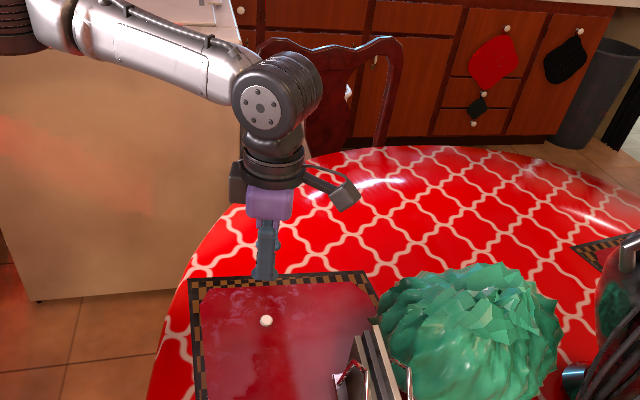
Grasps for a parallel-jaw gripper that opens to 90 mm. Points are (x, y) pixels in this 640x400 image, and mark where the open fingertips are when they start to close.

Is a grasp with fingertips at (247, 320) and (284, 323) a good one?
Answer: Yes

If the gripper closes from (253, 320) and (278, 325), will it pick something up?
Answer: Yes

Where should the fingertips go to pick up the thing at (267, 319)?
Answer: [[251, 320], [281, 322]]

